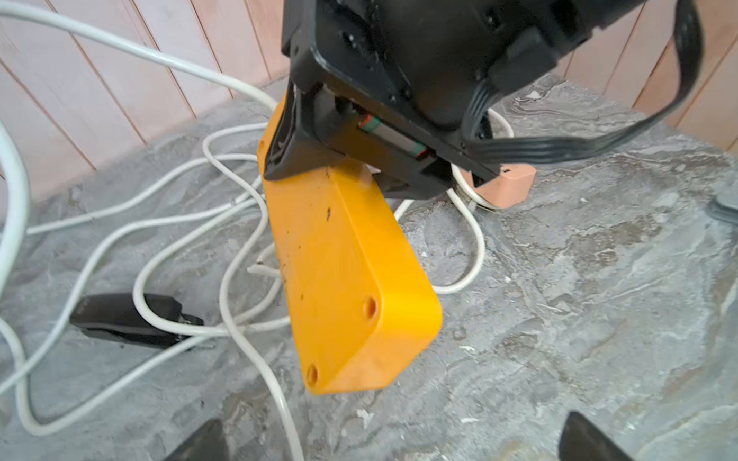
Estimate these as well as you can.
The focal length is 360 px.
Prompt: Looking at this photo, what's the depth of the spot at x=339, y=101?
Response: 11.1 cm

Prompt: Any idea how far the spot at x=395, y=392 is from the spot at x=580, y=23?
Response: 26.6 cm

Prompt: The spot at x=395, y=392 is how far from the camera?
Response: 28.8 cm

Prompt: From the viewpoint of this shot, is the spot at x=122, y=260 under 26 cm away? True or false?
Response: false

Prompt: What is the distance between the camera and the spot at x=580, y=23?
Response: 8.7 cm

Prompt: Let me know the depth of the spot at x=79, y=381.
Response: 31.8 cm

